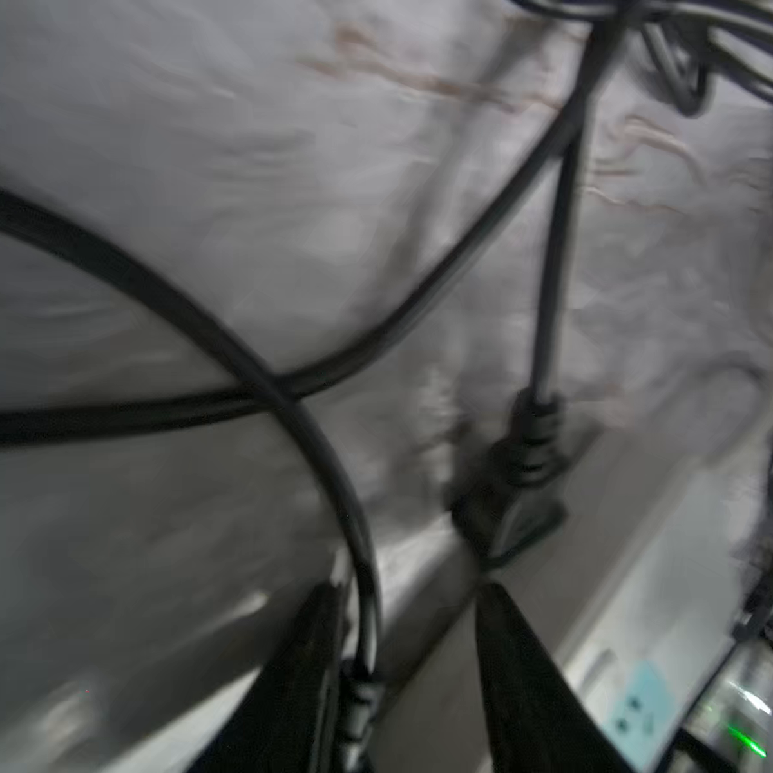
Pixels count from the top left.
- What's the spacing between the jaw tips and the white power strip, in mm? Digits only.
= 55
